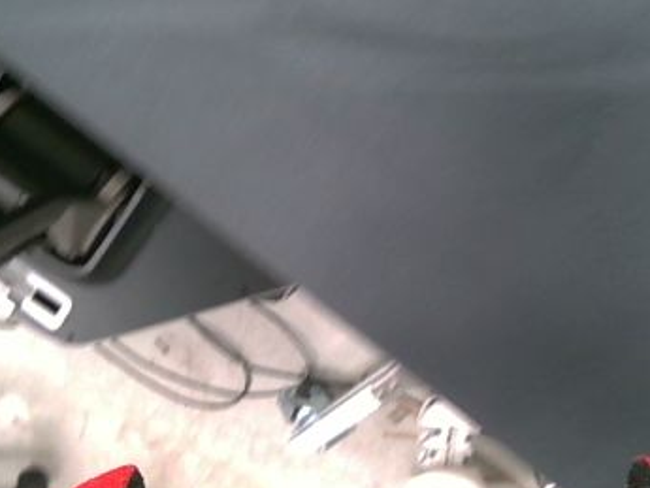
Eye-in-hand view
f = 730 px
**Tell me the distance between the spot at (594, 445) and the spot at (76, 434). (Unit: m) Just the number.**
1.539

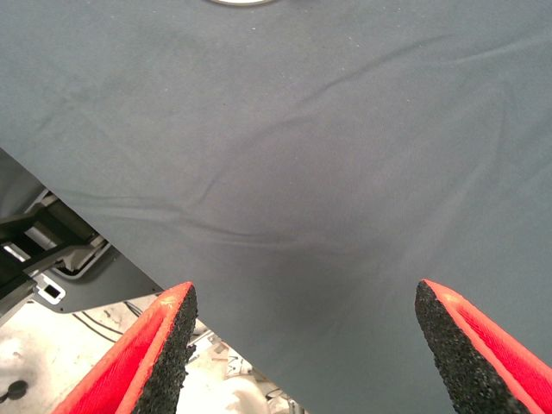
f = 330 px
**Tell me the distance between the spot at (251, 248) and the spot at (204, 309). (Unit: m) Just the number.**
0.070

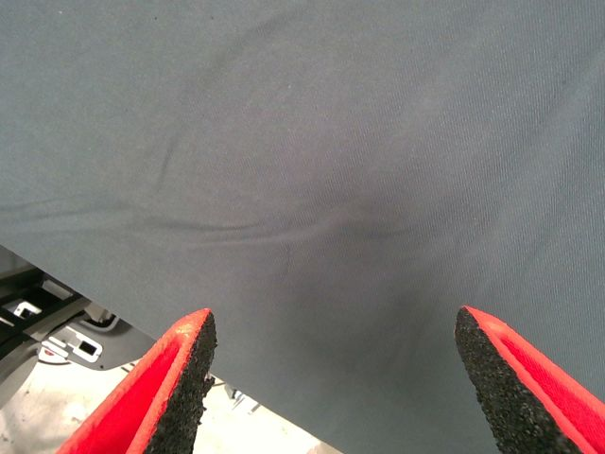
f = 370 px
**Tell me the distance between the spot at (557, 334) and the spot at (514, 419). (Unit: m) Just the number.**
0.163

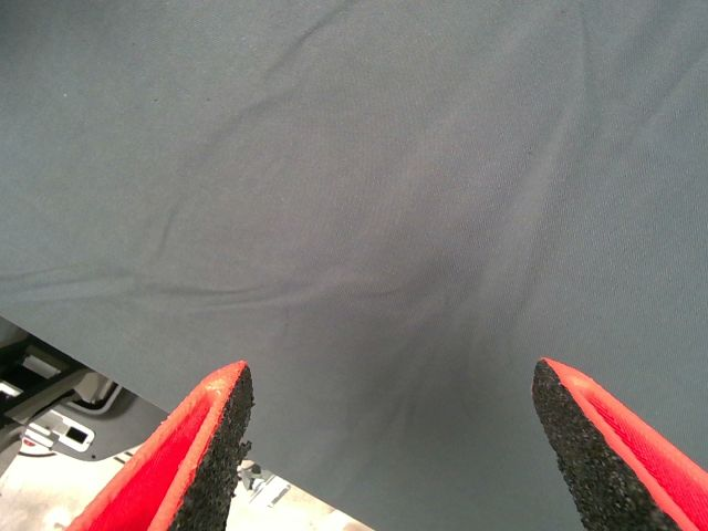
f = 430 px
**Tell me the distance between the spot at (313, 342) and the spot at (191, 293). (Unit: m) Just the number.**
0.070

